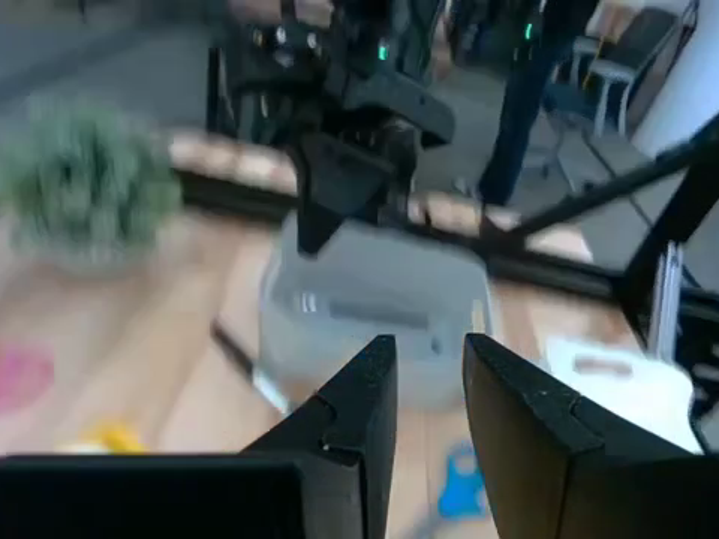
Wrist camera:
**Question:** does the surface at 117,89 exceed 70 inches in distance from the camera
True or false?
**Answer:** True.

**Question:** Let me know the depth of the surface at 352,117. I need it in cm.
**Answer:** 29.5 centimetres.

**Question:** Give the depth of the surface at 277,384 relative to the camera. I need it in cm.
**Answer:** 41.3 centimetres.

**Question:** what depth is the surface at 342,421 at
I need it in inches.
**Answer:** 2.6 inches.

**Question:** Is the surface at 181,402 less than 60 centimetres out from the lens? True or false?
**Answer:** True.

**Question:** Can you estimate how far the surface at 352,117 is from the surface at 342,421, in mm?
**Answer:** 255 millimetres.

